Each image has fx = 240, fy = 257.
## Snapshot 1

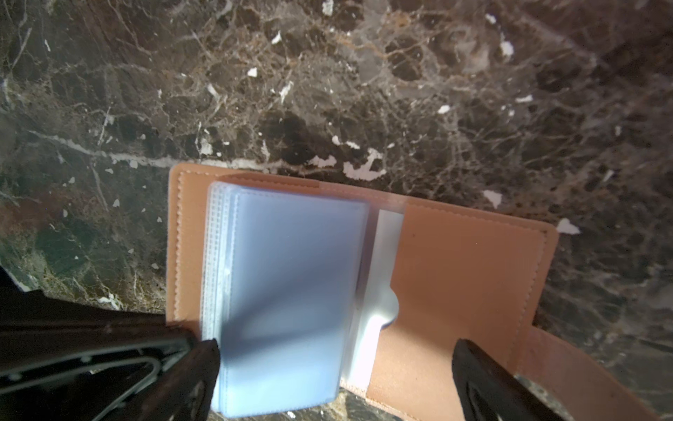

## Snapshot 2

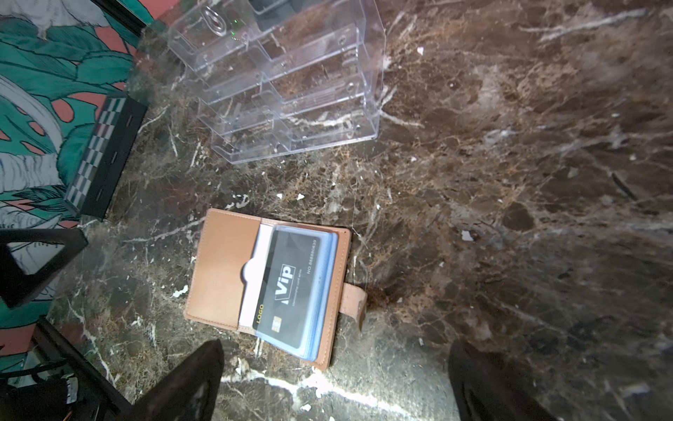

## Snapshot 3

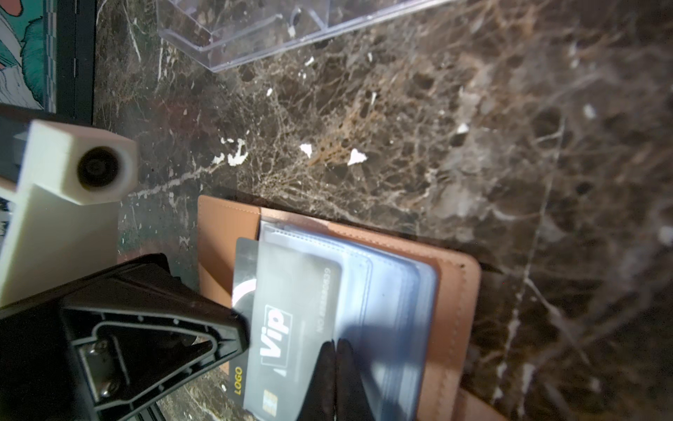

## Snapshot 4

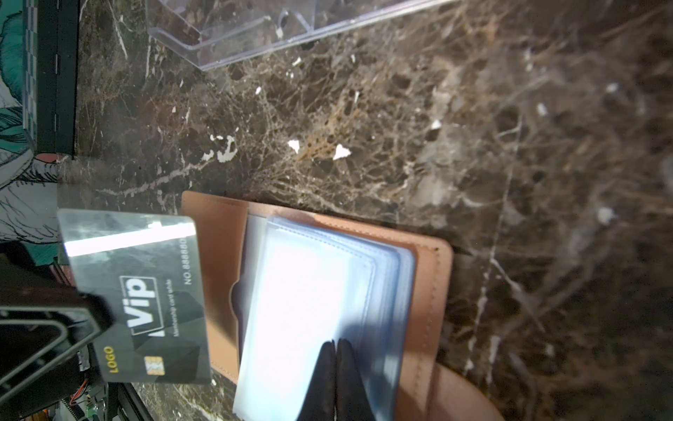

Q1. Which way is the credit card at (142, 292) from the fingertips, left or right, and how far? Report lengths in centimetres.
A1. left 8.6

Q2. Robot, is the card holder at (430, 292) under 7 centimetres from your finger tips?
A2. yes

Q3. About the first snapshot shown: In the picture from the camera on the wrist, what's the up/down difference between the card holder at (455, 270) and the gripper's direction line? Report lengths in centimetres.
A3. up 2.2

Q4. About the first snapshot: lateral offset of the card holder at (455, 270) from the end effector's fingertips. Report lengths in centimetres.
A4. right 5.3

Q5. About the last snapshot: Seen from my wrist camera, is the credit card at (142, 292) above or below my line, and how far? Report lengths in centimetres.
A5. up 1.2

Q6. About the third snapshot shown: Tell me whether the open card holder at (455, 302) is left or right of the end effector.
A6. right

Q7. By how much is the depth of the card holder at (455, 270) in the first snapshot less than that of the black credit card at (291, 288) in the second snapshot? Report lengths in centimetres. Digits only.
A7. 10.4

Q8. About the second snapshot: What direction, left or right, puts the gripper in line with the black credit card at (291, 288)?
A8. left

